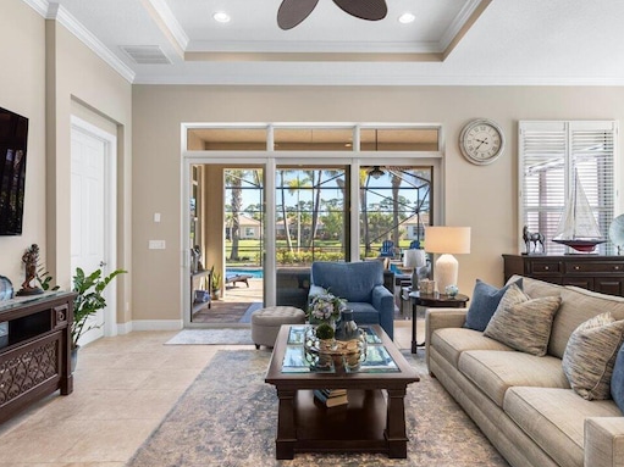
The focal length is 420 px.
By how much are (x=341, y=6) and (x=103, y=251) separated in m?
3.85

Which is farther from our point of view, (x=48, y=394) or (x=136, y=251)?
(x=136, y=251)

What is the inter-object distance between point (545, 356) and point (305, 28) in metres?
3.77

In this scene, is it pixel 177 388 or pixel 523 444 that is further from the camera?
pixel 177 388

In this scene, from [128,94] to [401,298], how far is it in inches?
169

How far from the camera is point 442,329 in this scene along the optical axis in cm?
341

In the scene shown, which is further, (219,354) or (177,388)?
(219,354)

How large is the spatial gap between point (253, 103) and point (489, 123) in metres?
2.98

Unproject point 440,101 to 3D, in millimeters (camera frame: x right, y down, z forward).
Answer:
(1622, -1668, 5286)

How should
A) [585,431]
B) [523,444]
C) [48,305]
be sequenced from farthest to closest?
1. [48,305]
2. [523,444]
3. [585,431]

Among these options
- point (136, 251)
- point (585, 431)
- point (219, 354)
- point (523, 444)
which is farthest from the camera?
point (136, 251)

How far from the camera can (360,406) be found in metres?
2.65

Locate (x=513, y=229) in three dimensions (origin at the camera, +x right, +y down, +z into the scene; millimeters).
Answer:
(2550, -45, 5256)

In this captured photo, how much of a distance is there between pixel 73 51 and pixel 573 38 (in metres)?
4.89

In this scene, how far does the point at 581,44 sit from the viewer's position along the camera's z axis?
14.3ft

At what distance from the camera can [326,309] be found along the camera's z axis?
2.68 metres

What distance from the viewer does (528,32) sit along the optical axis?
161 inches

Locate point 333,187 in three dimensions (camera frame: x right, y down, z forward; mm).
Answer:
(287, -606, 5449)

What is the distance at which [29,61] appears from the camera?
3.45 meters

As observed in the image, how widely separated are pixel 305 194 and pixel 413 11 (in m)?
2.40

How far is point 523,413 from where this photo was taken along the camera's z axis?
1946mm

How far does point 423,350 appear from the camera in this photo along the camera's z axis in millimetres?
4344

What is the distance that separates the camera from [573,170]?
5.25m
